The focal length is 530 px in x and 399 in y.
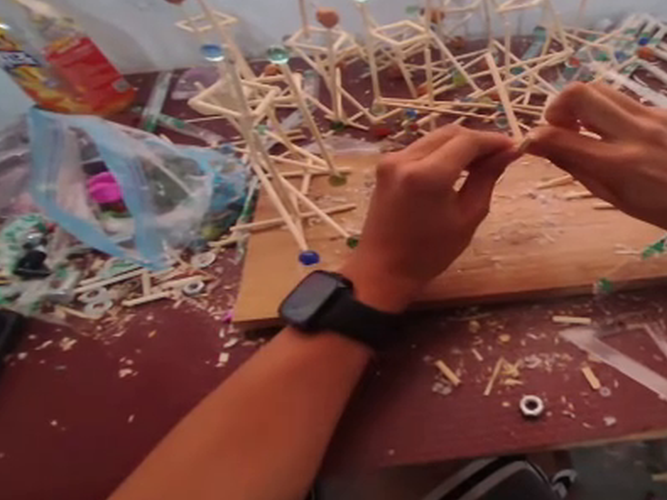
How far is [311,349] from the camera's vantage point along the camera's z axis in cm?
29.6

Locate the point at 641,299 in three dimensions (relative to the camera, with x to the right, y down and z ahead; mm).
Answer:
(205, 47, 328)

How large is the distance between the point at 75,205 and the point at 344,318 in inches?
11.27

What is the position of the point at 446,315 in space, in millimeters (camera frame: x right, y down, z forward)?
(77, 58, 358)

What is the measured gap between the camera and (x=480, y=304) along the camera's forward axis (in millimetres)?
356

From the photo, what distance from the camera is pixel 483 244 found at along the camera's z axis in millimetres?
369

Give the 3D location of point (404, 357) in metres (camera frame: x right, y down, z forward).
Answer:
(0.047, 0.088, 0.347)

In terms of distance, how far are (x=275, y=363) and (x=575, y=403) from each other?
167mm

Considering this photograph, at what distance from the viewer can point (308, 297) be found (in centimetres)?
31.6

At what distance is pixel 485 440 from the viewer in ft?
0.977

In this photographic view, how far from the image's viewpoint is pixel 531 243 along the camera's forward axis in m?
0.357

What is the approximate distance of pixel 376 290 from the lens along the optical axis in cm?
30.3

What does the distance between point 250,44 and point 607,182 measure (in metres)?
0.600

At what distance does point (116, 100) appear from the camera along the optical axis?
2.141 feet

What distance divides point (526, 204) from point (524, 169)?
0.055 metres

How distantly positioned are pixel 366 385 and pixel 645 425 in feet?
0.532

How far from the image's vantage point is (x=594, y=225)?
1.161ft
